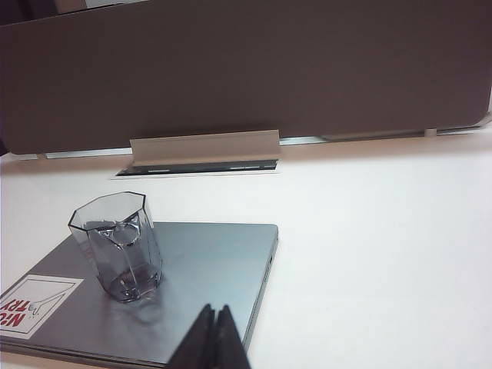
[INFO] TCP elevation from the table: 8.5 inches
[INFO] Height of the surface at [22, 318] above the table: 0.8 inches
